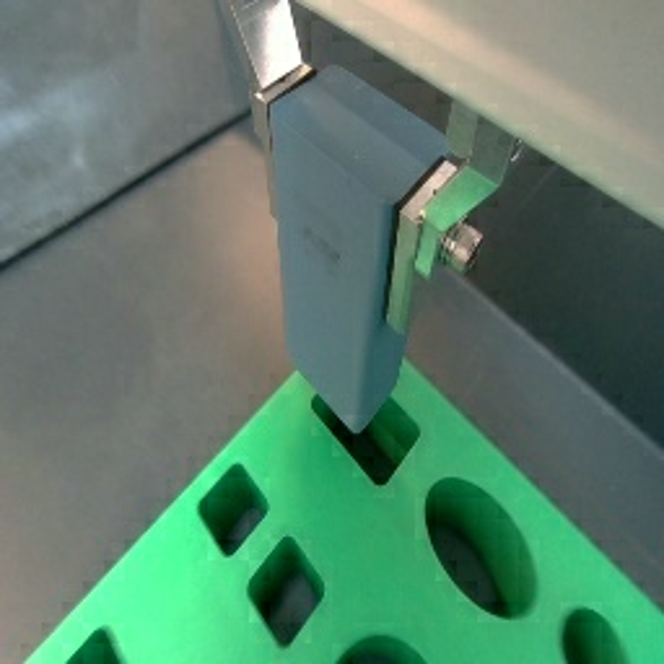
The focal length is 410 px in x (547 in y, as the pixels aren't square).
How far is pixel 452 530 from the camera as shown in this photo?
23.4cm

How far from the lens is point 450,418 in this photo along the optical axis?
21.7 centimetres

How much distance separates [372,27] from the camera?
85 mm

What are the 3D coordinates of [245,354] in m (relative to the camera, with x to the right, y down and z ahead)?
(-0.058, 0.012, 0.298)

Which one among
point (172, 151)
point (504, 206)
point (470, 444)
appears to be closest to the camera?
point (470, 444)

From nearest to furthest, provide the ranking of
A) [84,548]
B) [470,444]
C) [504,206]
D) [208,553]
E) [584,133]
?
[584,133], [208,553], [470,444], [84,548], [504,206]

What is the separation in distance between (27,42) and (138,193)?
123mm

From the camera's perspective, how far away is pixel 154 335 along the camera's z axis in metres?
0.31

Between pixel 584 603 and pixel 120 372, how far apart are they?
0.964 feet

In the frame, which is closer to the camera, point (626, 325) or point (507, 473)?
point (507, 473)

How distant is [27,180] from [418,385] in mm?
355

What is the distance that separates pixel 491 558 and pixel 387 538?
0.07 metres

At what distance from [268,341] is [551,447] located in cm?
20.1

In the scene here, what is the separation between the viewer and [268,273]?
1.095ft

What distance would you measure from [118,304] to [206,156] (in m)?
0.15

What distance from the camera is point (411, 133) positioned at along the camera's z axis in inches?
4.67

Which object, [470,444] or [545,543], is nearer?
[545,543]

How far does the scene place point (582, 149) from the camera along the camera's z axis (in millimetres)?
67

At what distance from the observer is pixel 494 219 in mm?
285

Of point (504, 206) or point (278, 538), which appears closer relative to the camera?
point (278, 538)

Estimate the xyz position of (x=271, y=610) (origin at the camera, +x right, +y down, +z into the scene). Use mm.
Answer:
(-29, 114, 218)

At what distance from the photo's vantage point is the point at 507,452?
26.0cm

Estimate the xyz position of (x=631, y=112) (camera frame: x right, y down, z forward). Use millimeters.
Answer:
(47, -25, 61)
